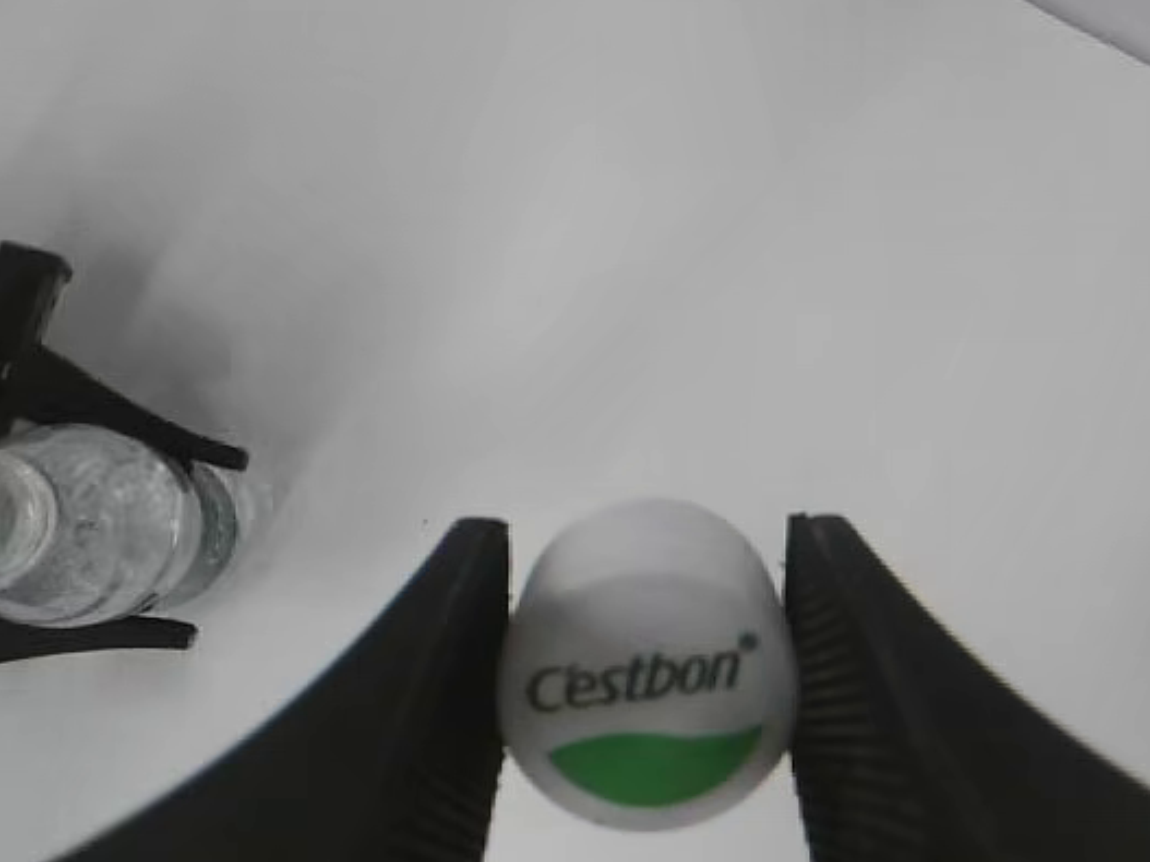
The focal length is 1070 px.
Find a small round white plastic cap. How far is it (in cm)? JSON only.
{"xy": [651, 660], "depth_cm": 10.4}
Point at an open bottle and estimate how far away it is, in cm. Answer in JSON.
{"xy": [79, 529], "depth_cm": 29.5}
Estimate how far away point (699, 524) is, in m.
0.112
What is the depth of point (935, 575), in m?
0.431
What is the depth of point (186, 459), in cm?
36.1
